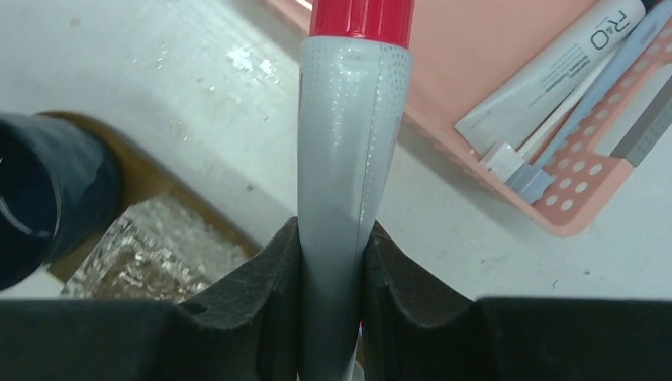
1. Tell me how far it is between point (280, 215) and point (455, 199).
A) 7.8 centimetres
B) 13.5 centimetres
B
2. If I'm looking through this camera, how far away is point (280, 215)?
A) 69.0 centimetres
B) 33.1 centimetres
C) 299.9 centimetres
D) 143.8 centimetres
B
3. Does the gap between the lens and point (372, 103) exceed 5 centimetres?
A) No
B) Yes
B
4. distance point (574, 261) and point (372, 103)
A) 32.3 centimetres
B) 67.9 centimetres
A
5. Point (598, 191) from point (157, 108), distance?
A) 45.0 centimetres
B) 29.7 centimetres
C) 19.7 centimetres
B
